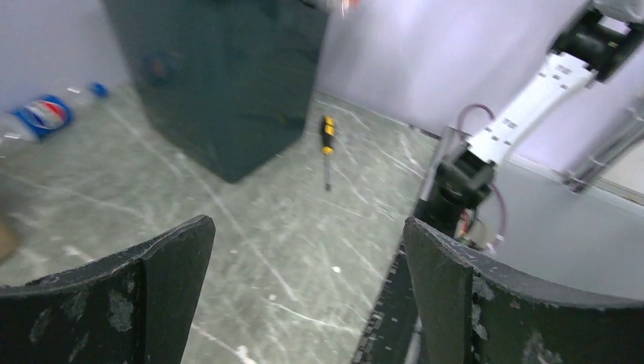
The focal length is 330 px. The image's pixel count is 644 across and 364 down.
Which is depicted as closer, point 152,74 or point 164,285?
point 164,285

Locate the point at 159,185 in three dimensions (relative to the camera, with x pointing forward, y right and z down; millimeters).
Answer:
(567, -280, 2)

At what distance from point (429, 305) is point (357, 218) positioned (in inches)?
18.48

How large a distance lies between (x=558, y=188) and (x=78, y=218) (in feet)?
3.06

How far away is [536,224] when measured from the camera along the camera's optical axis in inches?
25.10

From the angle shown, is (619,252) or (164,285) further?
(619,252)

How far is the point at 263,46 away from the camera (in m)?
0.43

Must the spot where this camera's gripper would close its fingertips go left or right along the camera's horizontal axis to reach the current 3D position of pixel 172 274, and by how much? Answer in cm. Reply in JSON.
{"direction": "left", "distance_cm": 4.2}

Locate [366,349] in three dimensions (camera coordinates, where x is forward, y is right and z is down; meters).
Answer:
(0.436, 0.060, 0.221)

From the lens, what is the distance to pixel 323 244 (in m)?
0.54

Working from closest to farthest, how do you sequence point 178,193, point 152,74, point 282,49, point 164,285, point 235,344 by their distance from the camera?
point 164,285 < point 235,344 < point 282,49 < point 152,74 < point 178,193

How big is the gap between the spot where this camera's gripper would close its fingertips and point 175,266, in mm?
60

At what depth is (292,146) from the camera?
0.68 metres

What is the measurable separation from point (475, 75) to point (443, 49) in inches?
3.50

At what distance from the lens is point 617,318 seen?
4.4cm

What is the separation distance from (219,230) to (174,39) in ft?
0.93

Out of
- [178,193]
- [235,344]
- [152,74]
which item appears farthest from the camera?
[178,193]

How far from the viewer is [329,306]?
46.7 centimetres

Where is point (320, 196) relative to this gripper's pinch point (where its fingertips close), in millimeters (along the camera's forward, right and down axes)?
(453, 5, 6)

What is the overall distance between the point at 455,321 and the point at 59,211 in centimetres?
61.0

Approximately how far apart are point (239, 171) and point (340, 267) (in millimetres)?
238

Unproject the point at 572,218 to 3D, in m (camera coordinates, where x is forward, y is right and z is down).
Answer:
(0.663, 0.514, 0.071)

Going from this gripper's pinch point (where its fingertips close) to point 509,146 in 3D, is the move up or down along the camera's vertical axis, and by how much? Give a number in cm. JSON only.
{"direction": "up", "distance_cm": 7.2}

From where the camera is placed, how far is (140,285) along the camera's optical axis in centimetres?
8.8

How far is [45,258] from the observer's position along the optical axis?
0.46 metres

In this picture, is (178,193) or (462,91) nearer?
(178,193)

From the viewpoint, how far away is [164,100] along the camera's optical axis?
537 millimetres
